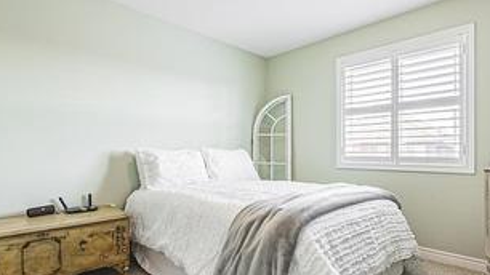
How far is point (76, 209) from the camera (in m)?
2.523
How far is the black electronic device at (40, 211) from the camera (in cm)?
232.8
